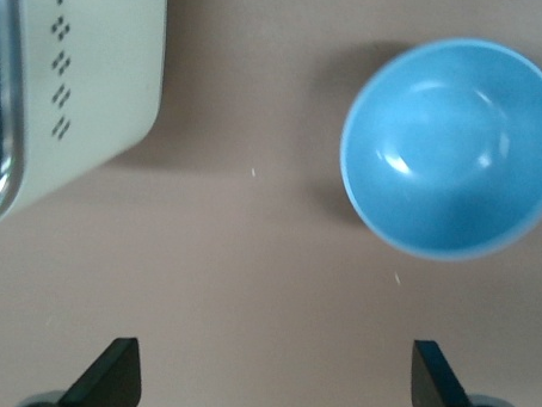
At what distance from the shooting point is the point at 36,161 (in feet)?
0.612

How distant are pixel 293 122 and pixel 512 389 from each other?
29.1 centimetres

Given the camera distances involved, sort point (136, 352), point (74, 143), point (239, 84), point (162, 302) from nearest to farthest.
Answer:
point (136, 352) → point (74, 143) → point (239, 84) → point (162, 302)

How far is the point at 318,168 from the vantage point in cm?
33.6

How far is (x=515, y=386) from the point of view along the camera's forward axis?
37.7cm

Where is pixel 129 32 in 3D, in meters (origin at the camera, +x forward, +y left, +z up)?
(0.244, 0.073, 0.089)

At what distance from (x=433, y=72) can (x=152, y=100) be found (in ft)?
0.583

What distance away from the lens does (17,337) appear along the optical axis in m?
0.415

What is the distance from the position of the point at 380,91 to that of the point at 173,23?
14.6 cm

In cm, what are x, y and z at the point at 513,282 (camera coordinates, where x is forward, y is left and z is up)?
(34.8, -18.9, -6.1)

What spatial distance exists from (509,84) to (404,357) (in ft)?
0.759

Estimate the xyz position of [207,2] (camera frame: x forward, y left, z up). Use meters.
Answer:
(0.306, 0.042, 0.133)

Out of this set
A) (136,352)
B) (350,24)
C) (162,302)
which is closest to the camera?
(136,352)

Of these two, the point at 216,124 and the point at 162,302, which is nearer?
the point at 216,124

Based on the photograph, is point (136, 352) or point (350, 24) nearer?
point (136, 352)

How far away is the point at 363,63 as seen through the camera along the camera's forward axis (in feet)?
1.012

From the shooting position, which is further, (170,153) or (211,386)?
(211,386)

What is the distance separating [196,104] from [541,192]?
23.6 centimetres

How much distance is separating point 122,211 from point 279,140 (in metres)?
0.135

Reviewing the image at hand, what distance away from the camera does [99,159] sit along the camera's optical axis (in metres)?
0.255

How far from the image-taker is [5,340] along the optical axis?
16.43 inches

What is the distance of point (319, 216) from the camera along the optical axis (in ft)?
1.141

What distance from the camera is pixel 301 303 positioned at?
1.226ft
